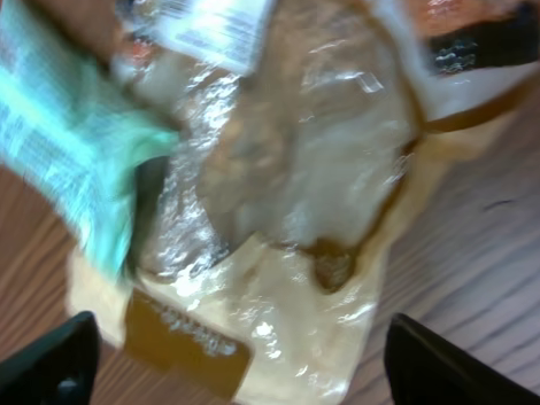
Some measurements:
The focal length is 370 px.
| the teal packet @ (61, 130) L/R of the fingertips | left |
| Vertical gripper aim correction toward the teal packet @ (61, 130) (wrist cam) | up |
